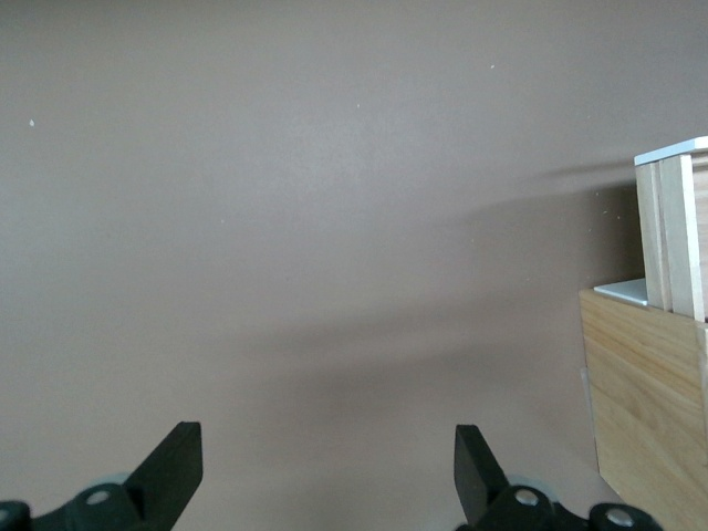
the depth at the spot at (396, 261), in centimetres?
54.9
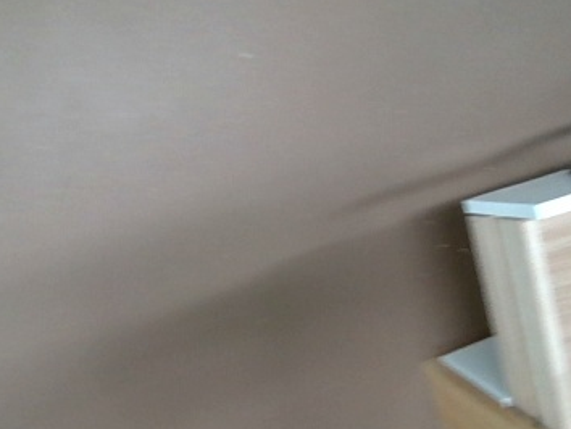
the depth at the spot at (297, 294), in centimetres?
52.4
